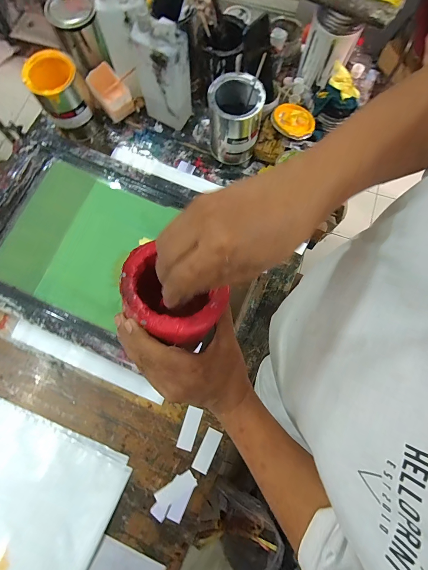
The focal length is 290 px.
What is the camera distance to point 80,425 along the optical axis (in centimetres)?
57.8

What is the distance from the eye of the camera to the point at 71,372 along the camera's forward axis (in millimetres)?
600

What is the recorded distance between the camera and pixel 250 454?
1.060 ft

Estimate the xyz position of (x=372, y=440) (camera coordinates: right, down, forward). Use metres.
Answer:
(0.103, 0.101, 0.188)

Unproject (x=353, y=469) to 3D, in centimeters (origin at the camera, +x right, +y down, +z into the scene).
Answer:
(9.4, 12.5, 19.6)

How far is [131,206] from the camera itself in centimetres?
65.2

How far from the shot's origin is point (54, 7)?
0.635 metres

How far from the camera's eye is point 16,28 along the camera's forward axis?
1738 millimetres

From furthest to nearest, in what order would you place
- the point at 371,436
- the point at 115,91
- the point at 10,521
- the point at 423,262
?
the point at 115,91
the point at 10,521
the point at 423,262
the point at 371,436

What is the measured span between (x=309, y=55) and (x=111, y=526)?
3.584 ft

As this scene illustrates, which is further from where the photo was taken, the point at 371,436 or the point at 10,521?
the point at 10,521

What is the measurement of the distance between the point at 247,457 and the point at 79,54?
0.916 meters

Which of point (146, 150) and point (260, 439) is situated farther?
point (146, 150)

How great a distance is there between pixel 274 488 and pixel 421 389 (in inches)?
8.41

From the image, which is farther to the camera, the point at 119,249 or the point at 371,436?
the point at 119,249

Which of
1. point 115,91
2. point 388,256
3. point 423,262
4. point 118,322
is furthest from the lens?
point 115,91

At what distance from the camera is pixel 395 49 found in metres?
1.500

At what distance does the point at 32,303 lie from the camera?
0.636m

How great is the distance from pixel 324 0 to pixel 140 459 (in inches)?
38.71

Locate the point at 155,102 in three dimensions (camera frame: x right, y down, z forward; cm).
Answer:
(-13.3, -41.6, 65.9)

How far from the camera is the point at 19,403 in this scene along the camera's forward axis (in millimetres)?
590

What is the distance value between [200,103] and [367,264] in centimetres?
65.6

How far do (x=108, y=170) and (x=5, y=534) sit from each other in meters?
0.751
